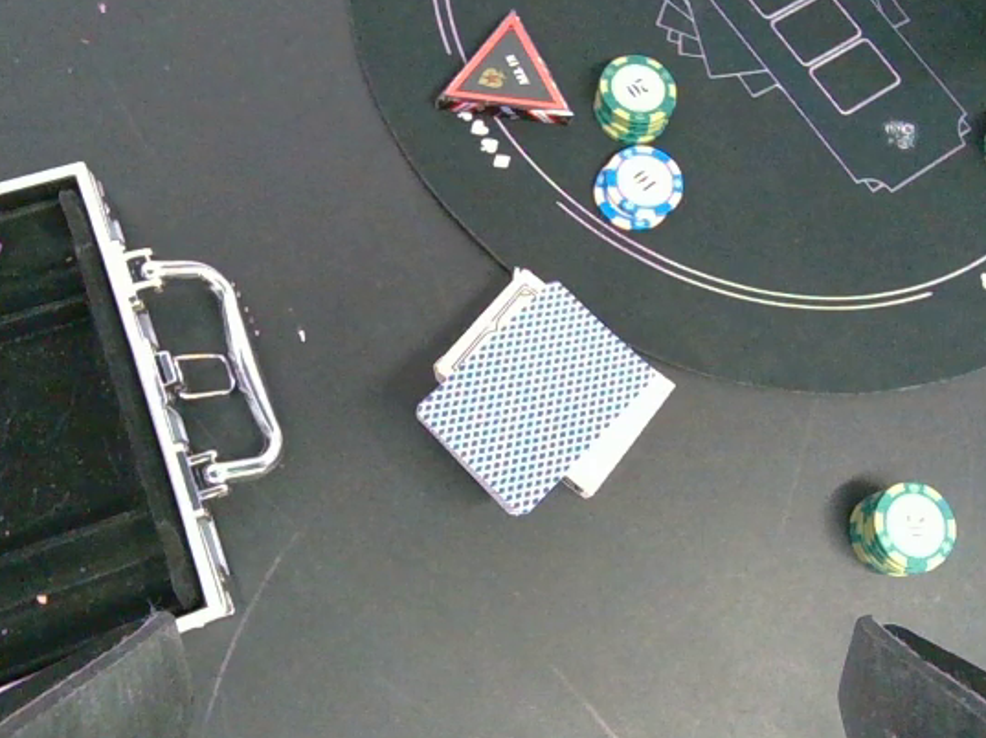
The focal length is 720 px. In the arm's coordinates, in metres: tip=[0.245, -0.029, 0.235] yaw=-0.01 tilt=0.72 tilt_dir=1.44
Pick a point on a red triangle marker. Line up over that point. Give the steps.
Red triangle marker: at (505, 79)
Going straight down, the gripper lands at: (463, 626)
Offset right in the image ~ 0.015 m
Offset up in the image ~ 0.267 m
Image right, in the arm's axes = (cos(yaw), sin(yaw)) = (cos(-0.01), sin(-0.01)) = (1.000, -0.010)
Image up, in the arm's axes = (-sin(yaw), cos(yaw)) = (0.010, 1.000)
Move = offset right * image right + offset up * image up = 0.015 * (1.000, -0.010) + 0.267 * (0.010, 1.000) = (0.018, 0.267) m
Goal = tip + move = (0.245, -0.029) + (0.018, 0.267) = (0.263, 0.238) m
Distance to move = sqrt(0.018**2 + 0.267**2) = 0.268 m
Lined up to begin with (within 0.02 m)? 0.268 >= 0.02, so no
